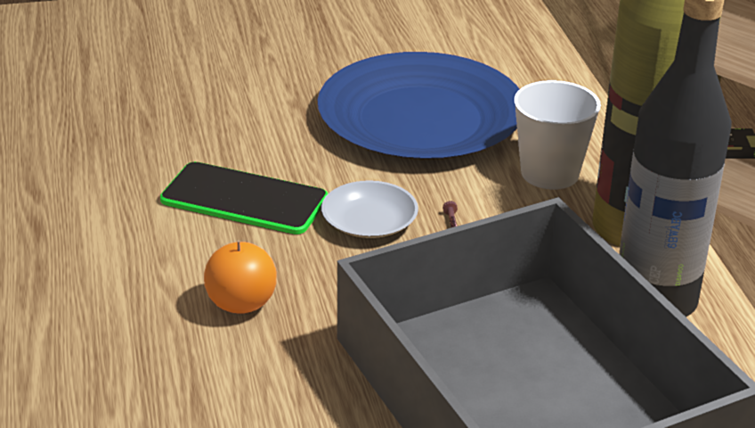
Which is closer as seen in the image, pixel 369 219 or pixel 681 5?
pixel 681 5

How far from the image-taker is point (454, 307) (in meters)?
1.25

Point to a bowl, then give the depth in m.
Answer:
(369, 209), 1.373 m

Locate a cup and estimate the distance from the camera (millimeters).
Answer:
(554,143), 1372 millimeters

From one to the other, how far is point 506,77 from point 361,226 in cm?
30.5

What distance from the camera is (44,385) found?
3.819ft

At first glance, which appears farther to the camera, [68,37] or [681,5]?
[68,37]

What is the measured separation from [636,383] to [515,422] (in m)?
0.12

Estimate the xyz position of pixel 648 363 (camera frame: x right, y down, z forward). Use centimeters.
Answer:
(22.5, 12.4, 117.1)

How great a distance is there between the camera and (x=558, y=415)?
3.740ft

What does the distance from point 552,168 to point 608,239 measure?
99 mm

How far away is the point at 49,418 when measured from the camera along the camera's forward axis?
1132 mm

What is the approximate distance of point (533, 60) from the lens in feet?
5.36

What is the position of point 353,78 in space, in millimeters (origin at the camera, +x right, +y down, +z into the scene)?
(-27, -150, 1558)

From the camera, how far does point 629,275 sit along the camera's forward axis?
1.16 meters

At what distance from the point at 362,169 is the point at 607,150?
26.6cm

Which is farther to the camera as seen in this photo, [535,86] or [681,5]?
[535,86]

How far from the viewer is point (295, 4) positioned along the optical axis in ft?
5.71

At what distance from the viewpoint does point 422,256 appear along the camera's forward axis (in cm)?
120.3
